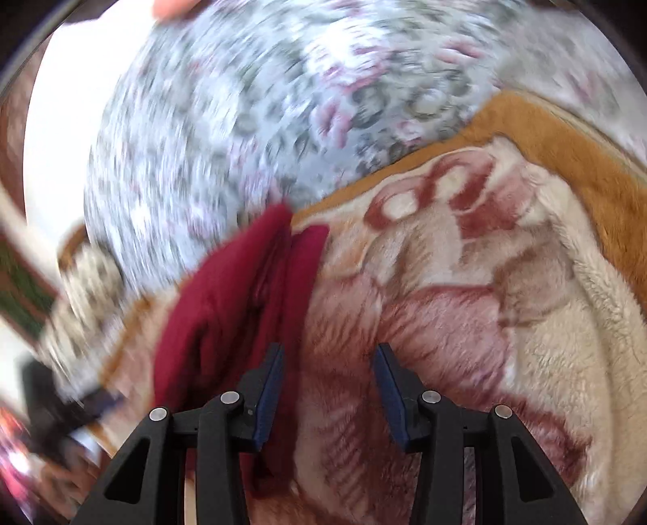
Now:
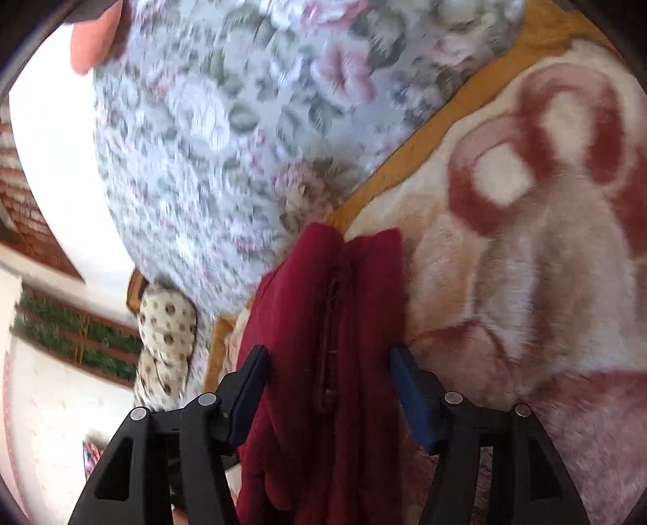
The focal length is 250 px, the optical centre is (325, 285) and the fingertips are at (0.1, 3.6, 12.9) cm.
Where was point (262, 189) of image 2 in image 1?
[234, 183]
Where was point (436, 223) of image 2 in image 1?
[353, 226]
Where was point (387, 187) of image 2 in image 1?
[328, 207]
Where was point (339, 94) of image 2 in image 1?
[322, 136]
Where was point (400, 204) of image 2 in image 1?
[333, 216]
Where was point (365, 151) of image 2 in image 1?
[321, 181]
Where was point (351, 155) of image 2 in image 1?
[310, 181]
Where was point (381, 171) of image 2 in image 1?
[328, 199]
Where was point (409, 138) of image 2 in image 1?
[355, 181]
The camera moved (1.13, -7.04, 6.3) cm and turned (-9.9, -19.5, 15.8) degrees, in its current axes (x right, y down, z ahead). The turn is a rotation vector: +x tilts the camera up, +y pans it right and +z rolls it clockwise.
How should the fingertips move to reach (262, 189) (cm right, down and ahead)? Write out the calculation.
Match in image 1: (234, 183)
Lens distortion: large, but it has little effect on this depth
With the camera's turn undone = (234, 183) rotated by (9.9, 19.5, -15.8) degrees = (289, 158)
Parallax in y = 158 - 189 = -31 px
Pixels from centre = 158 - 285 = -127 px
Depth = (focal length · move down - pixels from centre · move ahead) / parallax = (250 · (-7.04) - (-127) · 6.3) / (-31) = (-1760 - (-800.1)) / (-31) = -959.9 / (-31) = 31.0 cm
Right of the camera ≈ -8.5 cm
Down from the camera ≈ -13.0 cm
From the fingertips = (right, down, depth) - fingertips = (-8.5, -13.0, 31.0) - (0.1, 3.6, 12.9) = (-8.6, -16.6, 18.1) cm
Would closing now pinch that exact spot? no
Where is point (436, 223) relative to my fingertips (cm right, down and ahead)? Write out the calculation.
Match in image 1: (353, 226)
Lens distortion: small
With the camera's turn undone = (353, 226) rotated by (9.9, 19.5, -15.8) degrees = (423, 151)
Parallax in y = 151 - 223 = -72 px
Pixels from centre = 151 - 285 = -134 px
Depth = (focal length · move down - pixels from centre · move ahead) / parallax = (250 · (-7.04) - (-134) · 6.3) / (-72) = (-1760 - (-844.2)) / (-72) = -915.8 / (-72) = 12.7 cm
Right of the camera ≈ 6.3 cm
Down from the camera ≈ -3.5 cm
From the fingertips = (right, down, depth) - fingertips = (6.3, -3.5, 12.7) - (0.1, 3.6, 12.9) = (6.2, -7.1, -0.2) cm
Would closing now pinch that exact spot? no
